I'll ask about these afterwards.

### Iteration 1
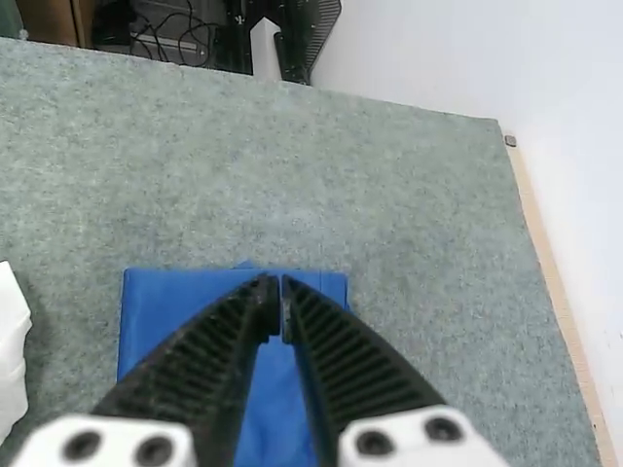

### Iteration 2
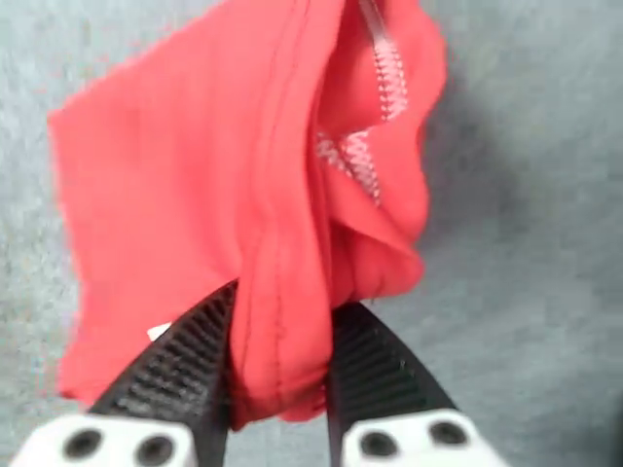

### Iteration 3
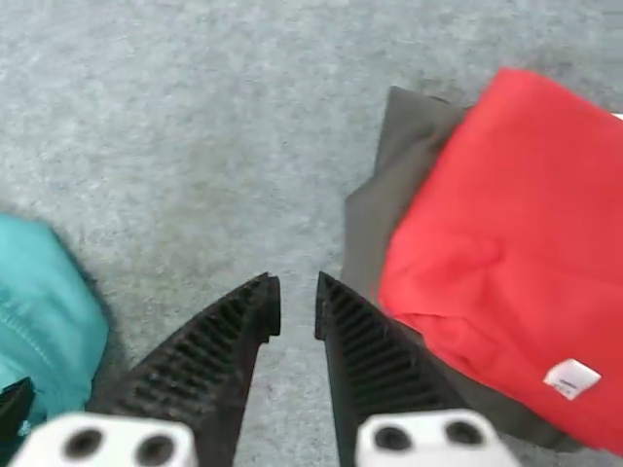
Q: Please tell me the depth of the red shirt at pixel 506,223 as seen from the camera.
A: From the viewpoint of this photo, the red shirt at pixel 506,223 is 7.6 inches away.
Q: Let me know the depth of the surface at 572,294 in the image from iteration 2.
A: The distance from the camera to the surface at 572,294 in the image from iteration 2 is 7.2 inches.
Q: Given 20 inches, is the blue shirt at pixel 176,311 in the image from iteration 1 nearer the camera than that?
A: Yes
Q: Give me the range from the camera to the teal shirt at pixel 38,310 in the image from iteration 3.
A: The camera's distance to the teal shirt at pixel 38,310 in the image from iteration 3 comes out to 9.7 inches.
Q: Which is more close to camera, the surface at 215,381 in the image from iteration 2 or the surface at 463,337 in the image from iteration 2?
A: Measured from the camera, the closer of the surface at 215,381 in the image from iteration 2 and the surface at 463,337 in the image from iteration 2 is the surface at 215,381 in the image from iteration 2.
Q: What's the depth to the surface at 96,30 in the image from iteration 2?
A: The range from the camera to the surface at 96,30 in the image from iteration 2 is 8.7 inches.
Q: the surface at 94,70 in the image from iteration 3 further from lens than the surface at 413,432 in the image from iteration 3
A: Yes
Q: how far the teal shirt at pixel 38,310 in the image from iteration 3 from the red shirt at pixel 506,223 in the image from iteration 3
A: Straight-line distance, the teal shirt at pixel 38,310 in the image from iteration 3 to the red shirt at pixel 506,223 in the image from iteration 3: 9.7 inches.
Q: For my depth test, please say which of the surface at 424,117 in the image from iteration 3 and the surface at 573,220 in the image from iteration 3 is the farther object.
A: Comparing the surface at 573,220 in the image from iteration 3 and the surface at 424,117 in the image from iteration 3, the more distant object is the surface at 424,117 in the image from iteration 3.
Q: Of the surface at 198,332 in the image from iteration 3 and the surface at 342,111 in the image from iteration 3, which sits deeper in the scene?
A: For the surface at 198,332 in the image from iteration 3 versus the surface at 342,111 in the image from iteration 3, the deeper object is the surface at 342,111 in the image from iteration 3.
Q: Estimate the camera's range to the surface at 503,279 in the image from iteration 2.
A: From the lens, the surface at 503,279 in the image from iteration 2 is about 7.4 inches away.
